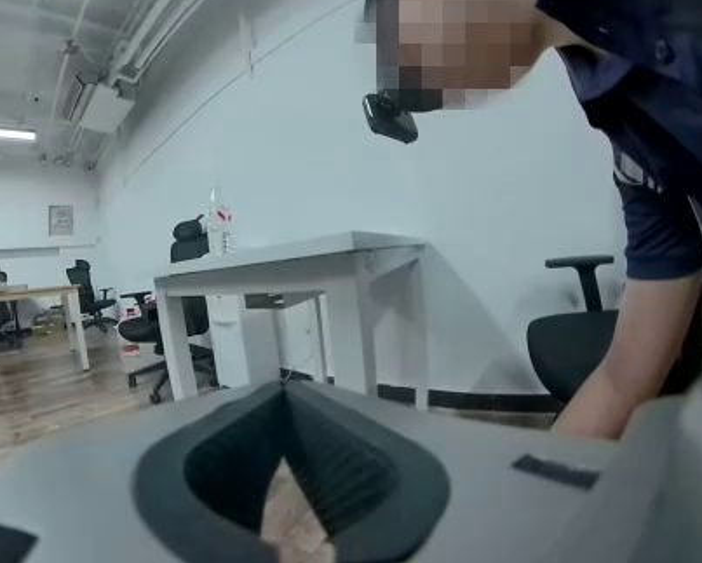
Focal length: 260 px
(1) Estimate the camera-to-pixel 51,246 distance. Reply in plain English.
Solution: 2.47 m, roughly.
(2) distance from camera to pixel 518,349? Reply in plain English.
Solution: It's roughly 1.03 m from the lens.
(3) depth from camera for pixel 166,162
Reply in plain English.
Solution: It's about 1.97 m away.
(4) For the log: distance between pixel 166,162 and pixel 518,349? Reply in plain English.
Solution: I'd say 2.98 m.
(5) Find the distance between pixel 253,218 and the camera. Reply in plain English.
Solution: Looks like 1.54 m.
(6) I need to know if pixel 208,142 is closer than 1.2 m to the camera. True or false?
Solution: false
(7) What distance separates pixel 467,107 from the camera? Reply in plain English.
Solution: Roughly 0.97 m.
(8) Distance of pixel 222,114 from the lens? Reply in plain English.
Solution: About 1.56 m from the camera.
